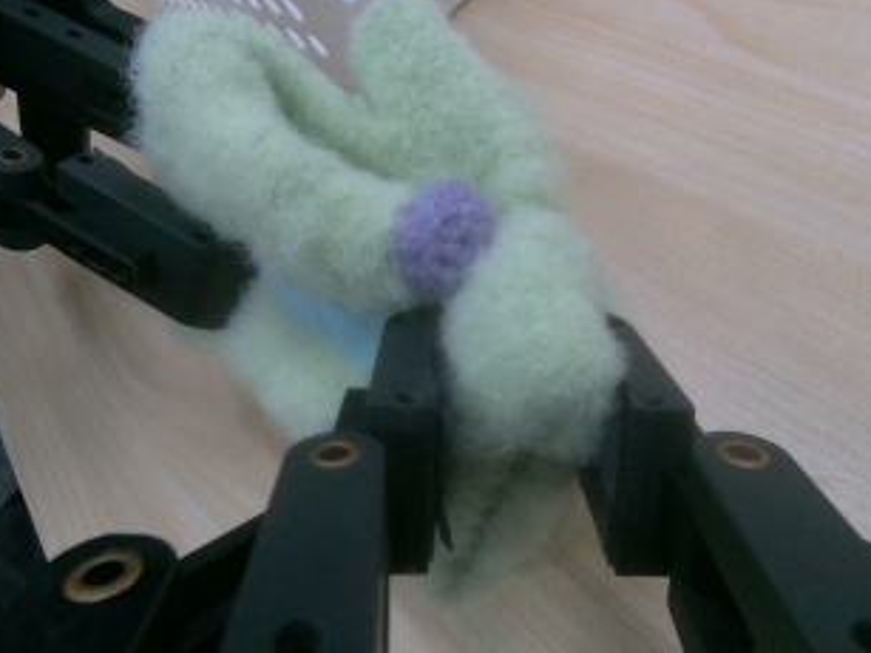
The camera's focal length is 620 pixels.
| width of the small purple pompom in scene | 1.3 cm |
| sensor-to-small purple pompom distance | 9.3 cm |
